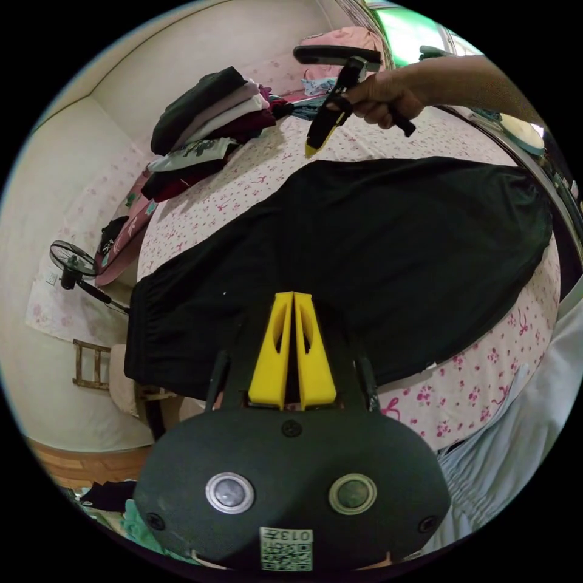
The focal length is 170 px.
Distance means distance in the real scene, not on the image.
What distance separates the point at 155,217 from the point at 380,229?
801mm

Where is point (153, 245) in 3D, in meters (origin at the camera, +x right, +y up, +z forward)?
(-0.448, 0.160, 0.420)

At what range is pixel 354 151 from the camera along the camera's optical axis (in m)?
0.288

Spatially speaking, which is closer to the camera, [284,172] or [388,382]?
[388,382]

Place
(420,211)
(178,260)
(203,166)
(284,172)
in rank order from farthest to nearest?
(203,166) > (284,172) > (178,260) > (420,211)

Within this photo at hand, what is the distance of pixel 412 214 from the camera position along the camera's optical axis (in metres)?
0.191

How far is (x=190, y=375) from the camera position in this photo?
0.650 feet

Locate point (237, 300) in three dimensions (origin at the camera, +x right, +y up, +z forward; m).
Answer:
(-0.075, -0.006, 0.214)

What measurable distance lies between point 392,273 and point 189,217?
48.7 centimetres

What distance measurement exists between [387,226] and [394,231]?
0.013 meters

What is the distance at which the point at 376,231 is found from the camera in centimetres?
20.1

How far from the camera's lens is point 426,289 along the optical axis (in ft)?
0.522

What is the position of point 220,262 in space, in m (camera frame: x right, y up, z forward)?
(-0.118, 0.054, 0.253)

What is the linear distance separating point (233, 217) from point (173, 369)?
11.70 inches

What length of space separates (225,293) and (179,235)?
0.972 feet

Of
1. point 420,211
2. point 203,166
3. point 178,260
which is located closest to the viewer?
point 420,211

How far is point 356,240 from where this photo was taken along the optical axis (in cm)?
20.5

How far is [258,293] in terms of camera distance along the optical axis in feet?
0.688

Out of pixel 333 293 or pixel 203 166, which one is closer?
pixel 333 293

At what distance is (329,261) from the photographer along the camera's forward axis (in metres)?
0.205

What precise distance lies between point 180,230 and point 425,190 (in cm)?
55.4

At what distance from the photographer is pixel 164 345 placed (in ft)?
0.700

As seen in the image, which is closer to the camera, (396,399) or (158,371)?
(396,399)
